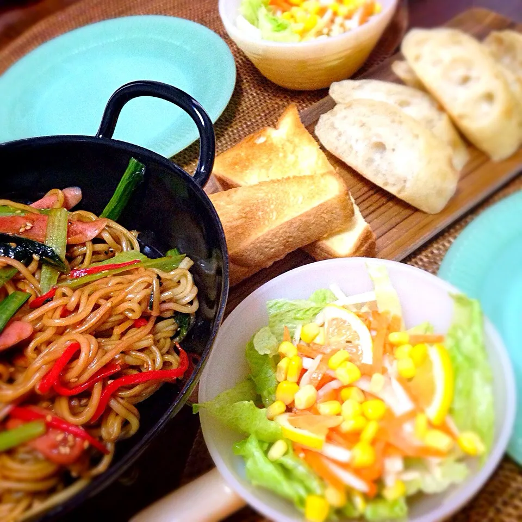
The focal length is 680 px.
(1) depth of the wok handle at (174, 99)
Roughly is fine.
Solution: roughly 43 cm
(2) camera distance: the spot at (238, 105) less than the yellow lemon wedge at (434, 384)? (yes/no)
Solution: no
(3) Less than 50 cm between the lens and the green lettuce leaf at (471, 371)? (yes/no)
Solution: yes
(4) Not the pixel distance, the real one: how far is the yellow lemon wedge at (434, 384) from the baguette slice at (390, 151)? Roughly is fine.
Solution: roughly 19 cm
